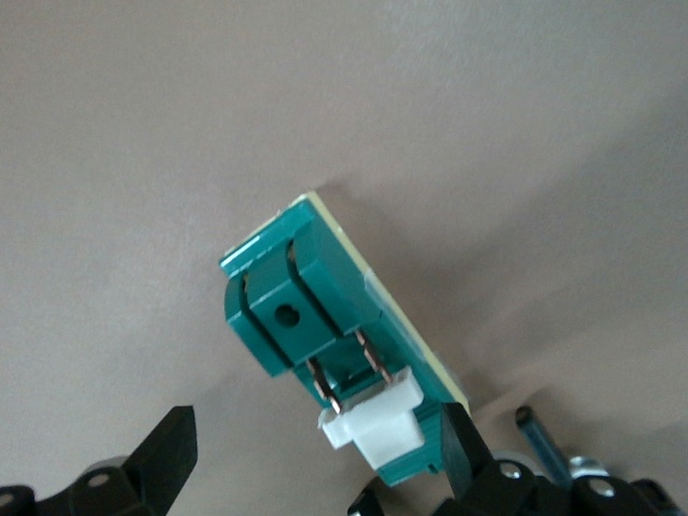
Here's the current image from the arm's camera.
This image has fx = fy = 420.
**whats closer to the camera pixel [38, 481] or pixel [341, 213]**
pixel [341, 213]

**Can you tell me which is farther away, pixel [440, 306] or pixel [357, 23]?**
pixel [440, 306]

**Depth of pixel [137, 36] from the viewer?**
16.5 centimetres

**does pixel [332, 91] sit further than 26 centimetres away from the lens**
no

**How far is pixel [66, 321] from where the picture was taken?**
20.7 centimetres

